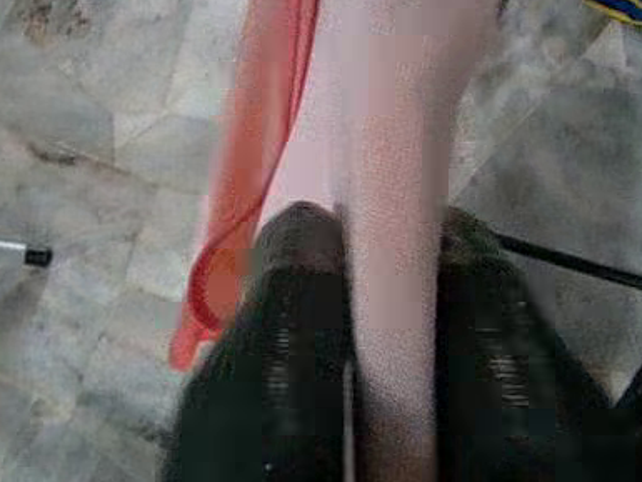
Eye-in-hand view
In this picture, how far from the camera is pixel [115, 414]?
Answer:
Measured from the camera, pixel [115, 414] is 30.1 inches away.
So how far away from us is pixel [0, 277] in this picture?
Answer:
The range from the camera to pixel [0, 277] is 33.0 inches.
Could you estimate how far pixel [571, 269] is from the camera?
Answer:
The distance between the lens and pixel [571, 269] is 32.2 inches.
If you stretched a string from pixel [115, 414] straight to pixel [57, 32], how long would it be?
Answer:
In the real scene, pixel [115, 414] and pixel [57, 32] are separated by 23.3 inches, point to point.
